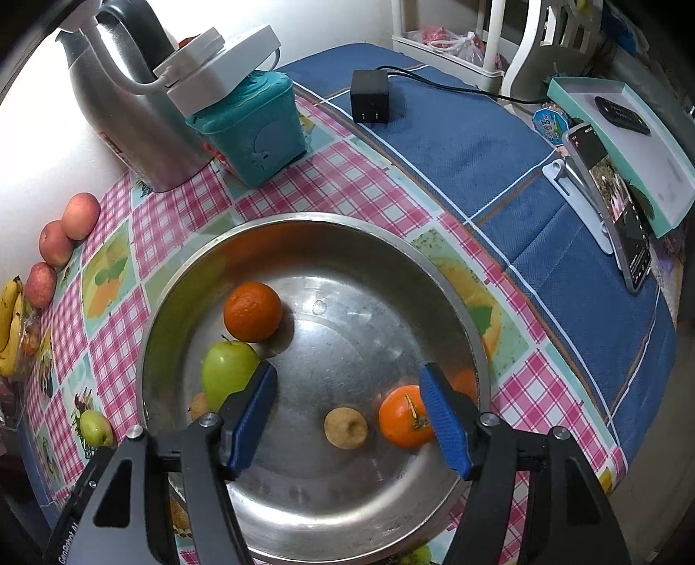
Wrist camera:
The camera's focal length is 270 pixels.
Depth ordering question: the apple at (229,373) in front of the spot at (316,101) relative to the camera? Return a boolean.
=> True
Which is the closer of the two, the spot at (143,297) or the bowl at (330,226)?
=> It looks like the bowl at (330,226) is nearer.
Tell me how far into the scene the small fruit at (345,427) sits, measured from the camera.
=> The small fruit at (345,427) sits about 13.7 cm away.
Using depth, how far is the spot at (143,297) from the small fruit at (345,427)?
=> Around 22.2 cm.
From the viewpoint of this shot, is the spot at (366,458) under 30 cm away? Return a boolean.
=> True
Which one is closer to the lens, the spot at (385,174) or the spot at (406,252), in this image?
=> The spot at (406,252), it seems.
